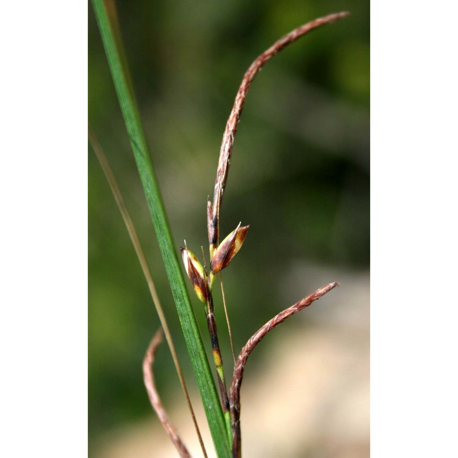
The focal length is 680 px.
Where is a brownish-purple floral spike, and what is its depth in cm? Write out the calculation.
Location: (239, 106)
Endpoints: (209, 242), (329, 15)
Apparent size = √((329 − 209)² + (242 − 15)²) = 257 px
True size ≈ 2.1 cm
Distance from the camera = focal length × true size ÷ apparent size = 680 × 2.1 ÷ 257 = 5.6 cm
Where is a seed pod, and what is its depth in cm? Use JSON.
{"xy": [195, 274], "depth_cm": 5.6}
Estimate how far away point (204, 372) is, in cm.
6.0
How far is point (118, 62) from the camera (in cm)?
6.0
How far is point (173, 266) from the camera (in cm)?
6.0
